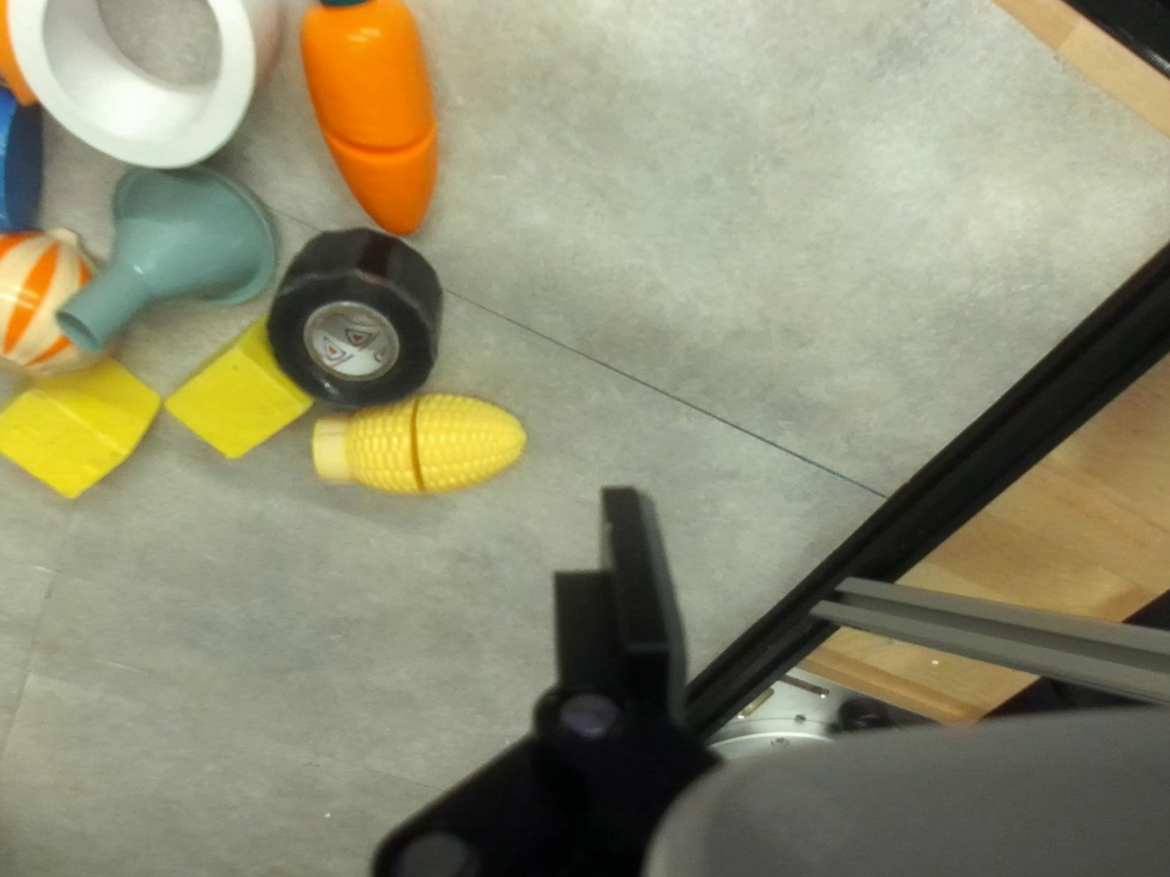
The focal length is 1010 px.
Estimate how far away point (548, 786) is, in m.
0.10
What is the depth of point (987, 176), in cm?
32.3
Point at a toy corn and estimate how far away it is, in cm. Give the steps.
Location: (426, 447)
Endpoints: (312, 443), (525, 443)
Size in the image = 525 - 312 = 213 px
Physical size: about 8.0 cm
Distance from the camera = focal length * physical size / size in the image = 1010 * 8.0 / 213 = 37.9 cm
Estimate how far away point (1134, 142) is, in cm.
31.5
